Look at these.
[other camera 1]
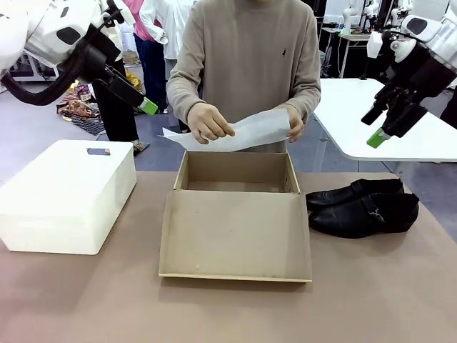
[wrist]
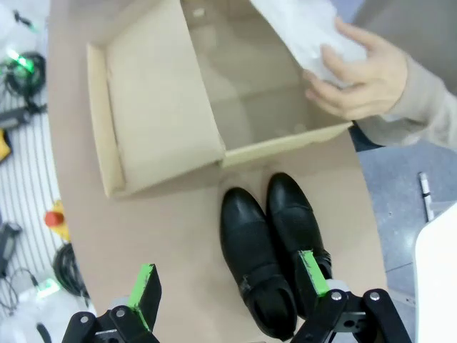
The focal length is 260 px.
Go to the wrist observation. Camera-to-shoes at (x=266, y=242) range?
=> 39.8cm.
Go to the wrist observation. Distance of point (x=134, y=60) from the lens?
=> 42.4cm.
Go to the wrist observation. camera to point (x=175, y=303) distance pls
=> 43.5cm.
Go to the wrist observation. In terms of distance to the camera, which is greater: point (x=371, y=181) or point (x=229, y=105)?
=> Point (x=371, y=181).
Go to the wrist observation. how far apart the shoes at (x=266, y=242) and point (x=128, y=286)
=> 26.9cm.
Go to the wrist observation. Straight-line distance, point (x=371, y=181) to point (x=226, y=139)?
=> 129.3cm.
